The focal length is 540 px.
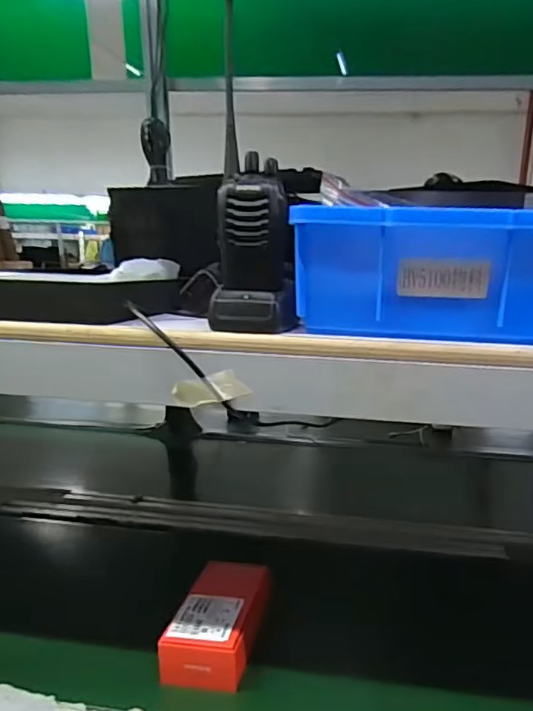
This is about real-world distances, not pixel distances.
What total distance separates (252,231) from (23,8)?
146.9 cm

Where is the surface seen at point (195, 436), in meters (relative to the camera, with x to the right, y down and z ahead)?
(-0.198, 0.240, 1.548)

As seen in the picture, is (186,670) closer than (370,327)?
No

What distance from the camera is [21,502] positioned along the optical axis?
3.565 feet

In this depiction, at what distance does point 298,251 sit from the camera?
1.457 feet

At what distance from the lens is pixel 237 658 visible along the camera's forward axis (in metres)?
0.581

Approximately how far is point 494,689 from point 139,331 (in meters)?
0.719

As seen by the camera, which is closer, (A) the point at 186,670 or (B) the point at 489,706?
(A) the point at 186,670

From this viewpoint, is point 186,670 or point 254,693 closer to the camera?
point 186,670

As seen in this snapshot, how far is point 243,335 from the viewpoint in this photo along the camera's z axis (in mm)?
459

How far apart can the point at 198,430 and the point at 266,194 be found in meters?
1.166

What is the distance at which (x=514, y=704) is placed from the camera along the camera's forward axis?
0.684 metres

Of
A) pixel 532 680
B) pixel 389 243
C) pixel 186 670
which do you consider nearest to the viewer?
pixel 389 243

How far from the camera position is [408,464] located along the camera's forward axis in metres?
1.510

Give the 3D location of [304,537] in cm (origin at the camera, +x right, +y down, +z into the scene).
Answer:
(6.9, 32.7, 92.2)

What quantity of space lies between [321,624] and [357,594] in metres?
0.079

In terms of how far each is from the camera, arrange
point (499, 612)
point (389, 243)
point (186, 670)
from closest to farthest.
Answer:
1. point (389, 243)
2. point (186, 670)
3. point (499, 612)

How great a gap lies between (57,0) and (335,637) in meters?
1.670

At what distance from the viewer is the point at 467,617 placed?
777mm

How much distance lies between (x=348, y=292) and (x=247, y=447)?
4.441 ft

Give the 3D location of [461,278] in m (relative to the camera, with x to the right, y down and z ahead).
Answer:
(0.152, -0.058, 0.417)

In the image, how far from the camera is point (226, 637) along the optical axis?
1.929ft

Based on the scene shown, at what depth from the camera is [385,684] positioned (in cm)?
78.0
